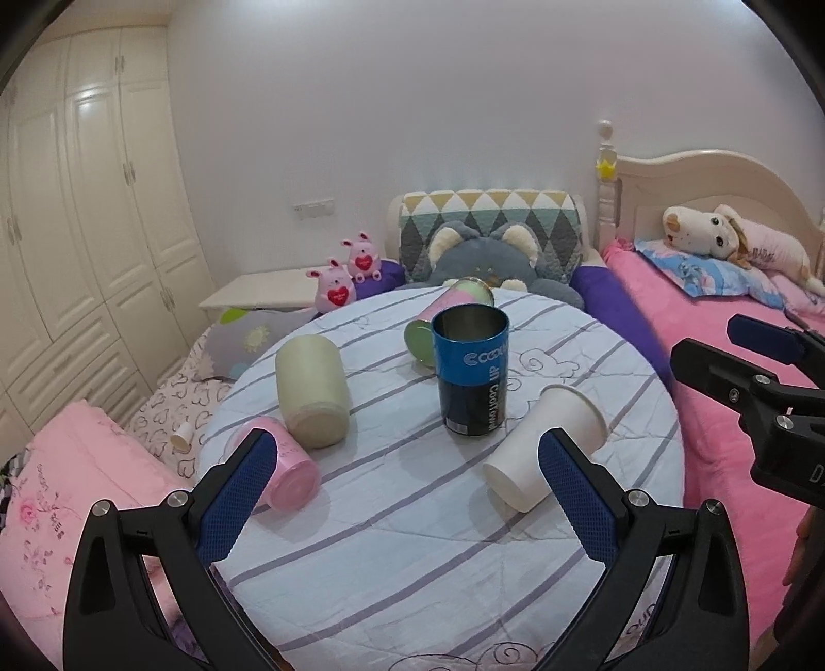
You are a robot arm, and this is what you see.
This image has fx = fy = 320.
From the camera's view, to reach the white paper cup at (x=525, y=458), which way must the small pink cup at (x=289, y=473) travel horizontally?
Options: left | right
right
Reply with right or left: which side of the blue metal cup at (x=472, y=369) is the pale green cup at (x=312, y=390) on in the image?
Options: right | left
left
Check this for me: is the pale green cup at (x=312, y=390) narrower than 1 in?
Options: No | Yes
No
